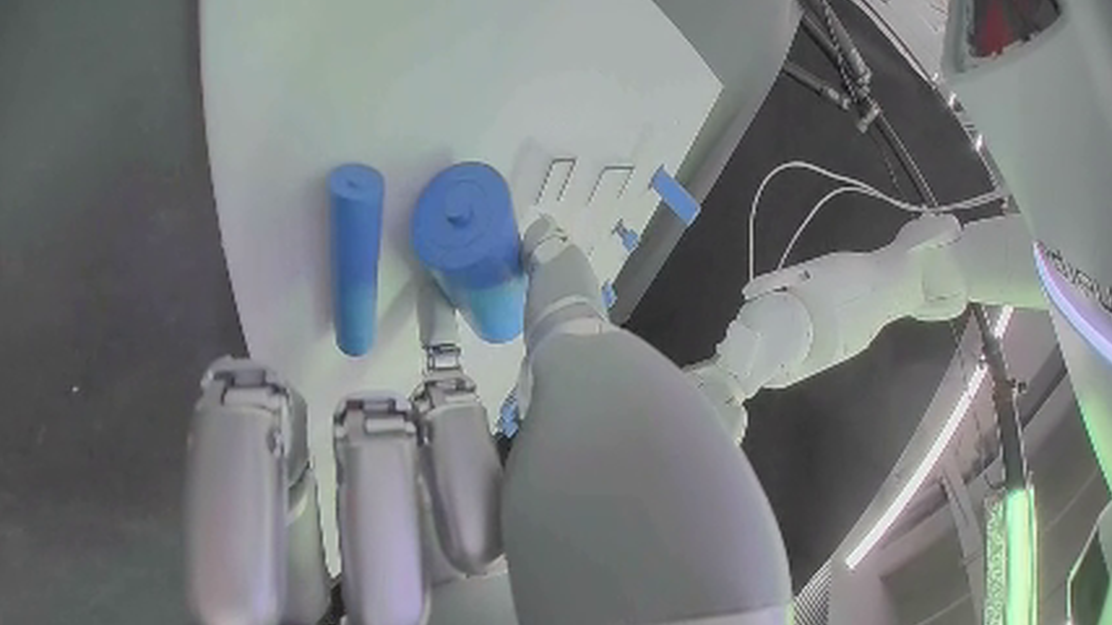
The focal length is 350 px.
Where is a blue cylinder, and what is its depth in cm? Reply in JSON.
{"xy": [358, 194], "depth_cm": 7.4}
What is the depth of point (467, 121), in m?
0.10
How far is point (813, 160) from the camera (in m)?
0.50
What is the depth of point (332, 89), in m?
0.06
